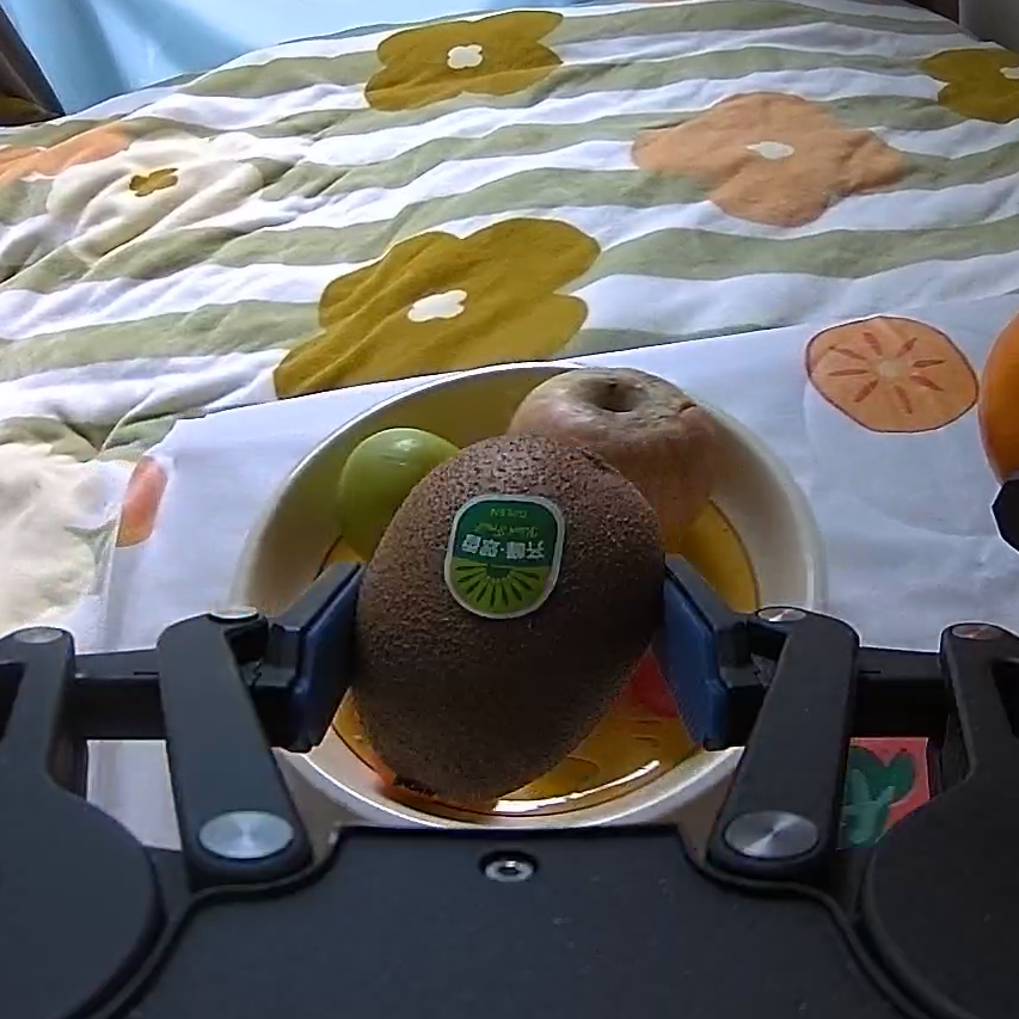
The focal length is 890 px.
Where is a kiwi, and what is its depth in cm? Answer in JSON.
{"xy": [514, 585], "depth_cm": 12.5}
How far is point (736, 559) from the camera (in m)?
0.309
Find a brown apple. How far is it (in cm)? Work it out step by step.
Location: (640, 424)
Edge pixels: (549, 379), (709, 492)
Apparent size = sqrt((709 - 549)^2 + (492 - 379)^2) = 196 px
True size ≈ 6.7 cm
Distance = focal length * true size / apparent size = 890 * 6.7 / 196 = 30.4 cm
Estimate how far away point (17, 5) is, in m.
1.355
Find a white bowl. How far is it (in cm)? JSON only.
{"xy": [467, 407], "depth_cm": 36.0}
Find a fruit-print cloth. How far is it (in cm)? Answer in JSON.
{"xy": [892, 499], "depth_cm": 33.1}
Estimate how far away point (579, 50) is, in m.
1.117
